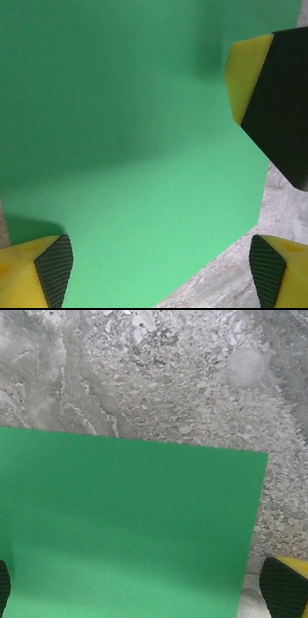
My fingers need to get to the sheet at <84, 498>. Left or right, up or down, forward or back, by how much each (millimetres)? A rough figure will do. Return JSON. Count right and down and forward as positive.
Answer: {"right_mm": -18, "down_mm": -24, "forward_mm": 11}
